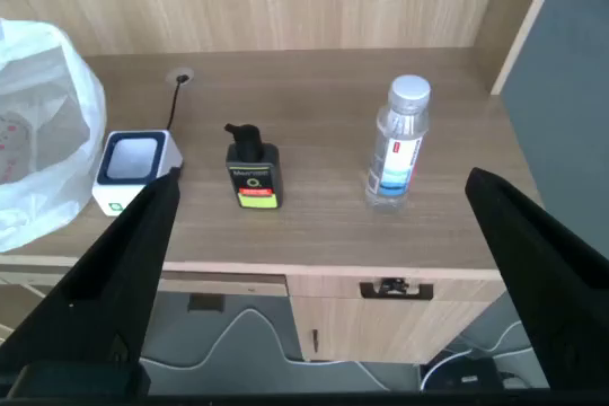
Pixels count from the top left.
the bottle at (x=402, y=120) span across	46 millimetres
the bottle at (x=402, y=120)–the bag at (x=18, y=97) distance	629 millimetres
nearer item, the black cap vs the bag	the black cap
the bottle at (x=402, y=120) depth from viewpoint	351 millimetres
